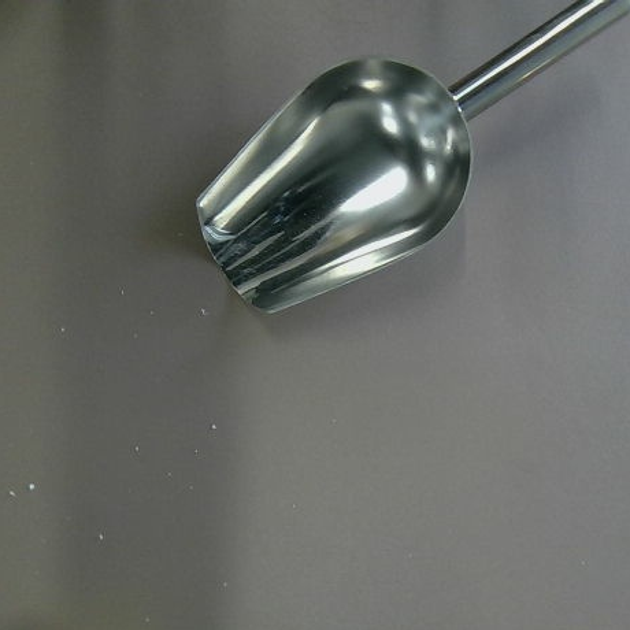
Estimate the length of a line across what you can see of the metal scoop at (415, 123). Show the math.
Real size ≈ 7.8 cm
Endpoints: (362, 59), (466, 185)
Size in the image = √((466 − 362)² + (185 − 59)²) = 163 px
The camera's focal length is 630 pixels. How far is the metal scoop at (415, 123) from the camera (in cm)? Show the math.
Depth = focal length × real size / size in the image = 630 × 7.8 / 163 = 30.1 cm
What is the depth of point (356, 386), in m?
0.348
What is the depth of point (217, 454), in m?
0.345
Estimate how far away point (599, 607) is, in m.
0.355
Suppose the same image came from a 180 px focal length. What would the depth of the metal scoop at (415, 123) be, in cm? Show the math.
Depth = focal length × real size / size in the image = 180 × 7.8 / 163 = 8.6 cm
